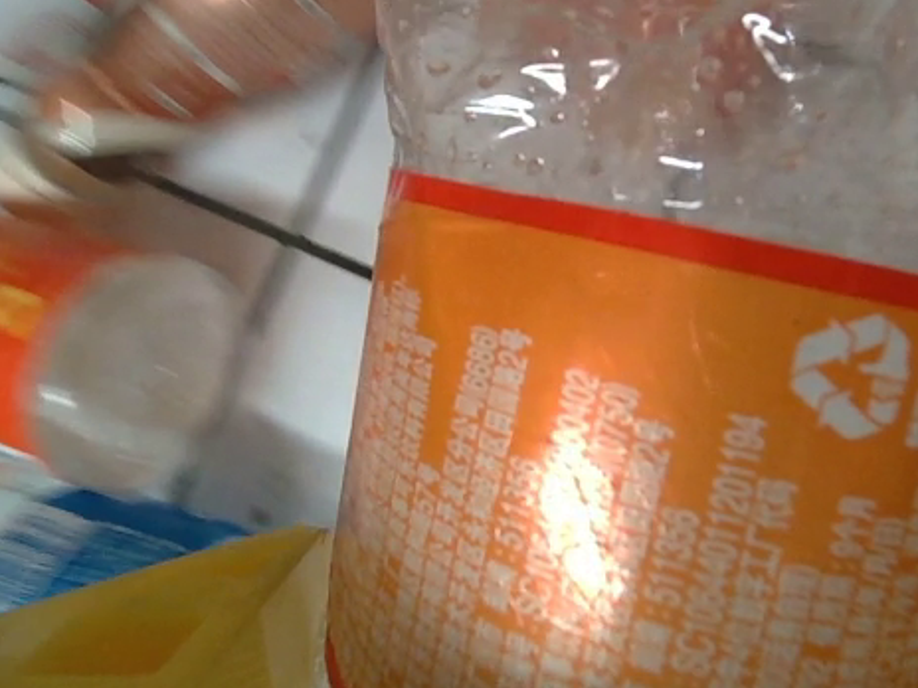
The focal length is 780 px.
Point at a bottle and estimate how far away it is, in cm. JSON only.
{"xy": [80, 348], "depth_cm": 16.7}
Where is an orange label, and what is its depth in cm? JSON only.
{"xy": [665, 463], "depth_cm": 5.1}
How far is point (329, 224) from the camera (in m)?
0.225
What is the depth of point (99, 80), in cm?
19.9
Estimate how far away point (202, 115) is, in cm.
20.7
